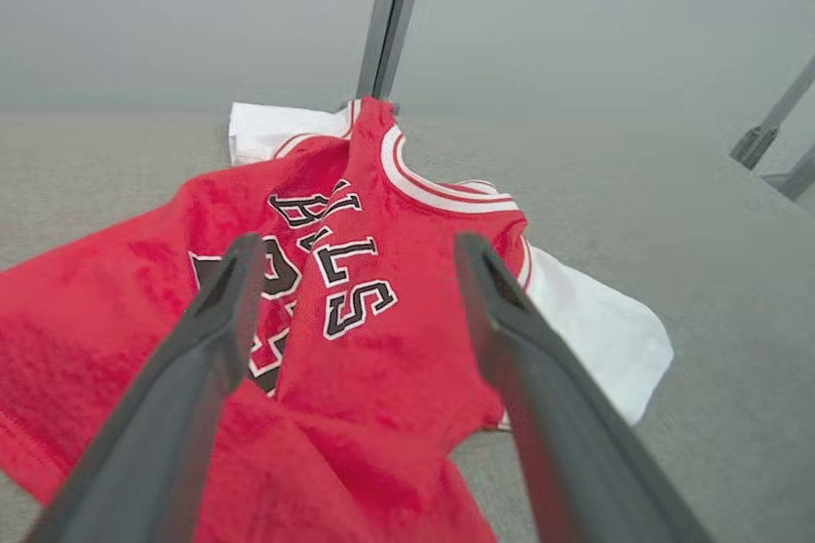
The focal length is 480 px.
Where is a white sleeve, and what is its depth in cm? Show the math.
Location: (611, 329)
Endpoints: (550, 254), (655, 386)
Span in pixels = √((655 − 550)² + (386 − 254)²) = 169 px
Physical span ≈ 10.9 cm
Distance = focal length × physical span ÷ span in pixels = 480 × 10.9 ÷ 169 = 31.0 cm
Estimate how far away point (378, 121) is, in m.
0.43
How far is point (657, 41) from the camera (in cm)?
90.5
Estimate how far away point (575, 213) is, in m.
0.43
